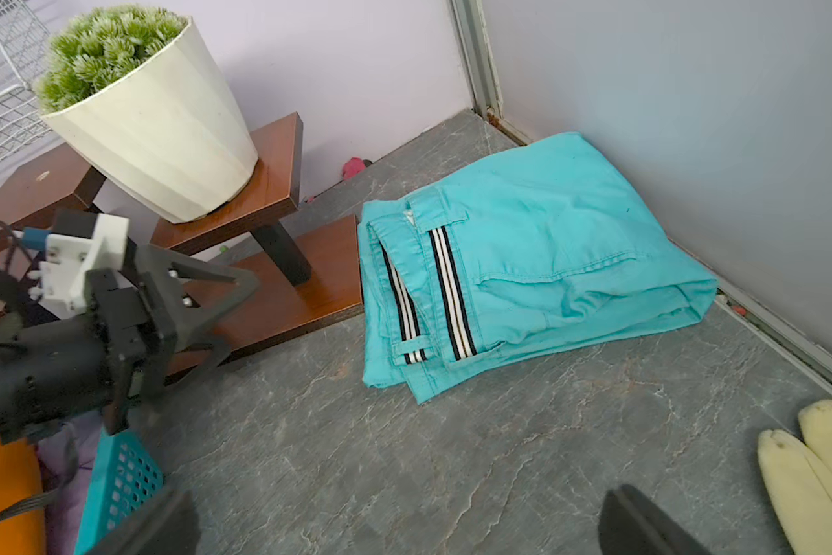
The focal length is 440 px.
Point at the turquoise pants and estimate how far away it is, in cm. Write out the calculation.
Position in the image: (542, 250)
Opposite edges: (364, 305), (656, 220)
Apparent size = sqrt((656 - 364)^2 + (305 - 220)^2) = 304 px
Real size ≈ 28.3 cm
Distance = focal length * real size / apparent size = 440 * 28.3 / 304 = 41.0 cm
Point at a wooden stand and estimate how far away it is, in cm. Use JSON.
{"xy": [280, 299], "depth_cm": 52.7}
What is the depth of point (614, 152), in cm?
49.3
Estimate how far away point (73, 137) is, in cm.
32.7
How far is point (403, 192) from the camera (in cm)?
60.2
